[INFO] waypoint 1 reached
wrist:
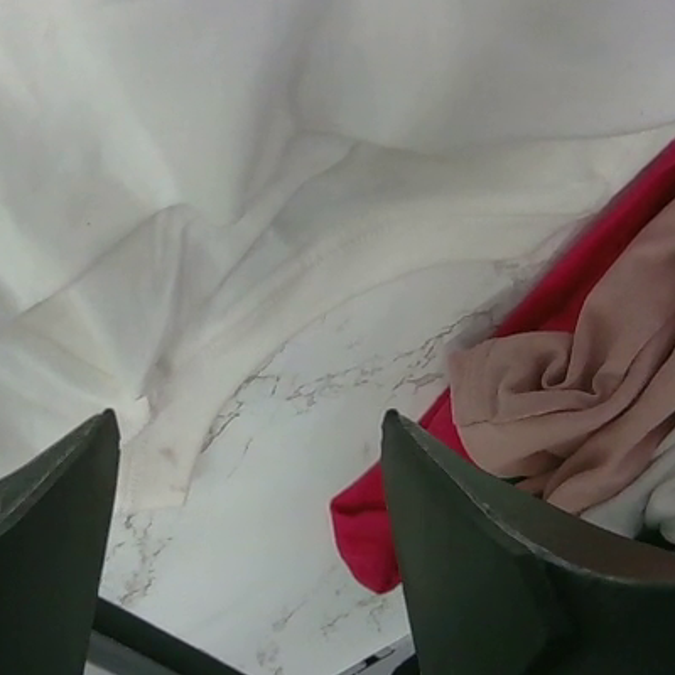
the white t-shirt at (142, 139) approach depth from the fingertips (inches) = 3.0
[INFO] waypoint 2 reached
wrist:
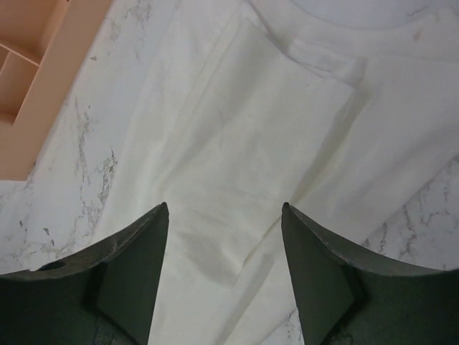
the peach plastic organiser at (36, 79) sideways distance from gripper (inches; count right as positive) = -8.8
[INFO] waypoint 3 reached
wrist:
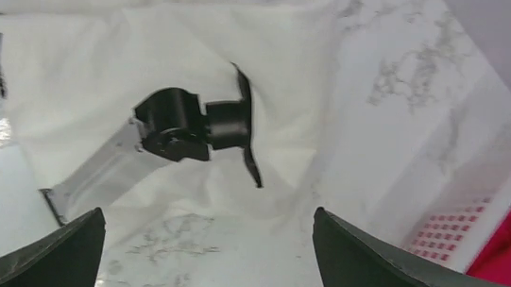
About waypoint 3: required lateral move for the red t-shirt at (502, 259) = right
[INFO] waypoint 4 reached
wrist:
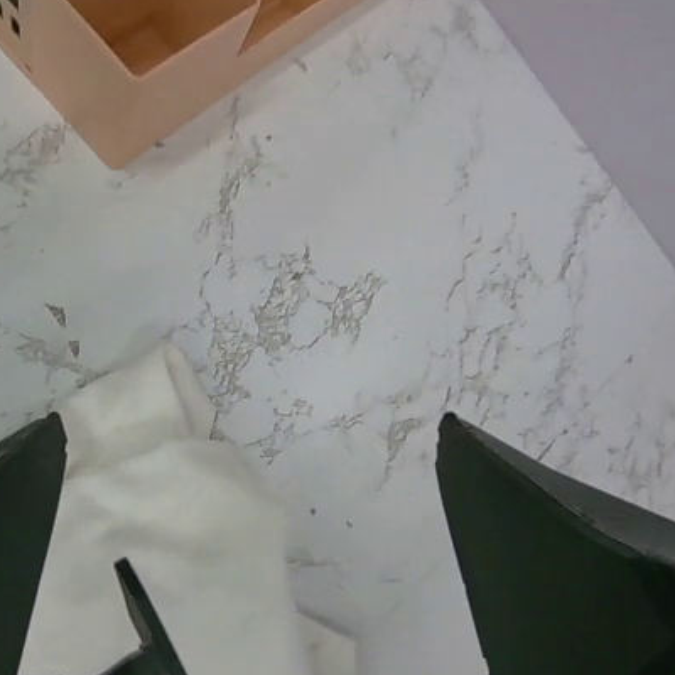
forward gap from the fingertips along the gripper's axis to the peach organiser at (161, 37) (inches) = 11.9
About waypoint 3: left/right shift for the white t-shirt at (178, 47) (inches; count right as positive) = -1.0
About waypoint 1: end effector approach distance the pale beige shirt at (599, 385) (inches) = 1.6
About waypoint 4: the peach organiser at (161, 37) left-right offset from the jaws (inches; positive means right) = -2.0
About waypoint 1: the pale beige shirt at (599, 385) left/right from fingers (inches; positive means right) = 4.3
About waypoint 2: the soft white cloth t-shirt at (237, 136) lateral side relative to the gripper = right
